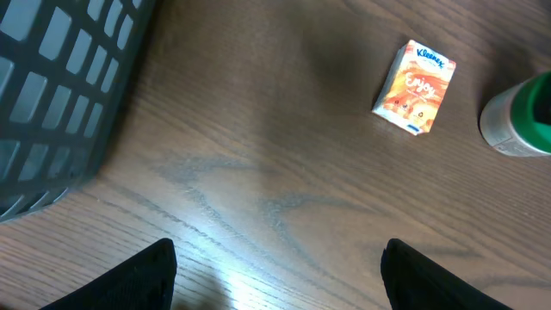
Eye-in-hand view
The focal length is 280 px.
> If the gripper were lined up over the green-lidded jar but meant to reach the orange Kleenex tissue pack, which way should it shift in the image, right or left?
left
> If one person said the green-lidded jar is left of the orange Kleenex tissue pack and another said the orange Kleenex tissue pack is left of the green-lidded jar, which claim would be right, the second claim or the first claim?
the second claim
